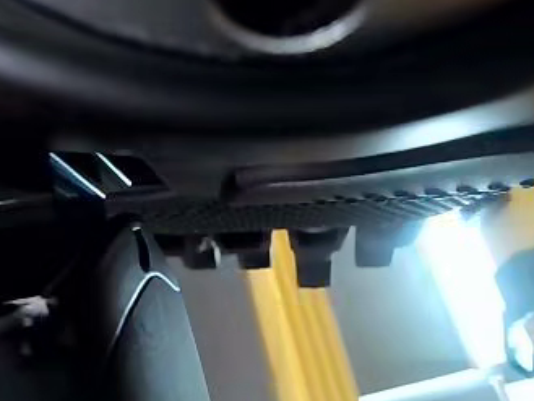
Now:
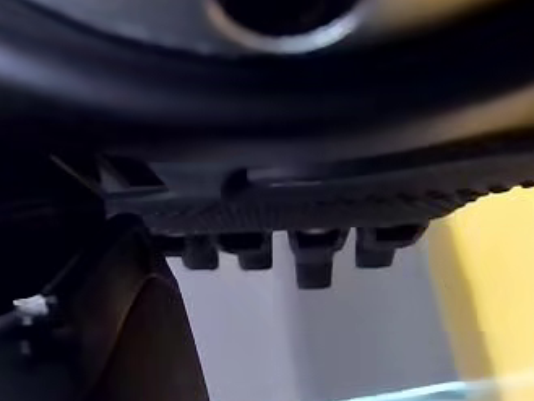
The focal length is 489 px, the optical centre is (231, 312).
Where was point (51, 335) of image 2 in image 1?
on the gripper
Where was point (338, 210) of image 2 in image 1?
on the gripper
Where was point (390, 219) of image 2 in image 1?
on the gripper
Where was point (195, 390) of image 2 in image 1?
on the gripper
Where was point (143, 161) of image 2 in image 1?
on the gripper
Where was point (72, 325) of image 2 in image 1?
on the gripper
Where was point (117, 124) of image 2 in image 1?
on the gripper
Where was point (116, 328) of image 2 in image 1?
on the gripper
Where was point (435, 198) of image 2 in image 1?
on the gripper
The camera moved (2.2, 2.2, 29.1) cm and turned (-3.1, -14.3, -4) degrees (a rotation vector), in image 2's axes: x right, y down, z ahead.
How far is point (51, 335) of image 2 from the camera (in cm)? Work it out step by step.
Same point in image 1: it moves with the camera, so can't triangulate
Depth by eye ≈ 5.5 cm
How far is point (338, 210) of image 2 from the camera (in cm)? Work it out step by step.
Same point in image 1: it moves with the camera, so can't triangulate
Depth by eye ≈ 8.0 cm
